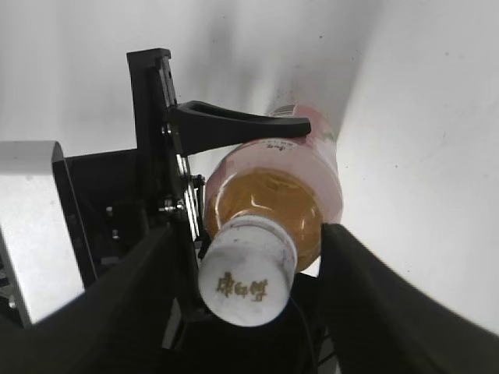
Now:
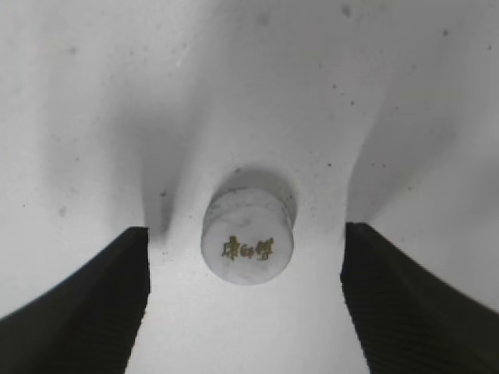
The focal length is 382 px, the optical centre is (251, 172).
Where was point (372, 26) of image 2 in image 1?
out of view
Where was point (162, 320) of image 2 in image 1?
out of view
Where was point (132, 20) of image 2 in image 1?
out of view
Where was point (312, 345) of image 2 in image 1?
out of view
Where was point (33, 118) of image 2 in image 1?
[487, 132]
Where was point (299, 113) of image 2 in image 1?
out of view
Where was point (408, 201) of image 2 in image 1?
out of view
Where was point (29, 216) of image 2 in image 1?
[462, 175]
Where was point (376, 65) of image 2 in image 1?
out of view
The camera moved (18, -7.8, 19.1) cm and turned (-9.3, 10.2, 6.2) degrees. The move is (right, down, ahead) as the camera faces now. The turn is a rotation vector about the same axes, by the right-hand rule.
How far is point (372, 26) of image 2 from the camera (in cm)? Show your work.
Match in image 1: out of view, so can't triangulate
Depth ≈ 9.8 cm
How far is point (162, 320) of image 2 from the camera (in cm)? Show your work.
Match in image 1: out of view, so can't triangulate
Depth ≈ 14.9 cm
